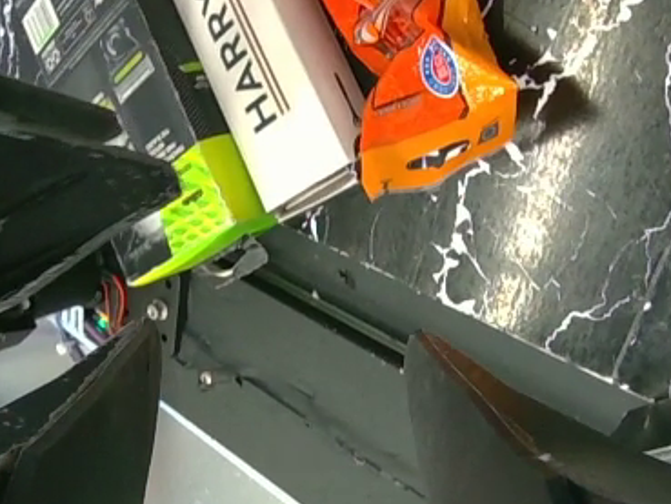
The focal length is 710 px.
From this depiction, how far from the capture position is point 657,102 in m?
0.263

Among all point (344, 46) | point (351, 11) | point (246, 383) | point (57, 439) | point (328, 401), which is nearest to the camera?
point (57, 439)

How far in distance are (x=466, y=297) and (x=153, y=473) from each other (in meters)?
0.308

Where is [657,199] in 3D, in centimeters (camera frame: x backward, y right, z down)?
(-27.1, 11.8, -1.9)

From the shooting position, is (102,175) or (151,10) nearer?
(102,175)

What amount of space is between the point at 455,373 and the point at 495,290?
0.687 feet

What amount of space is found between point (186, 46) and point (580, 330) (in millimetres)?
225

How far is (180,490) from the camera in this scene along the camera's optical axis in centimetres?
50.1

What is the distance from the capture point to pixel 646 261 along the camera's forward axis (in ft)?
0.912

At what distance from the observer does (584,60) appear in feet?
0.900

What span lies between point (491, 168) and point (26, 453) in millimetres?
255

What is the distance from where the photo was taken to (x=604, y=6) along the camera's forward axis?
26.6 centimetres

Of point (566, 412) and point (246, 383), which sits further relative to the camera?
point (246, 383)

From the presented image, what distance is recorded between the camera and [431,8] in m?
0.273

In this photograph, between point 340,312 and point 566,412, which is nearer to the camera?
point 566,412

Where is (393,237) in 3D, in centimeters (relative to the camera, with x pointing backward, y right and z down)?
(-34.5, 2.7, -0.7)

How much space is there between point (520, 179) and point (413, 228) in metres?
0.058

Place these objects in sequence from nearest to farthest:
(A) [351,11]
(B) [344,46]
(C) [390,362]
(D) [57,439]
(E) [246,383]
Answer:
(D) [57,439], (A) [351,11], (B) [344,46], (C) [390,362], (E) [246,383]

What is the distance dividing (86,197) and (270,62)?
0.418 feet

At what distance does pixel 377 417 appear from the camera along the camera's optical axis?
14.75 inches

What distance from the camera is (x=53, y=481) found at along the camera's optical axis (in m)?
0.085

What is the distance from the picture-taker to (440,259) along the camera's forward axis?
33.2cm

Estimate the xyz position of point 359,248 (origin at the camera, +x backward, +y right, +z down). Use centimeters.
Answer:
(-35.8, 1.1, -0.2)
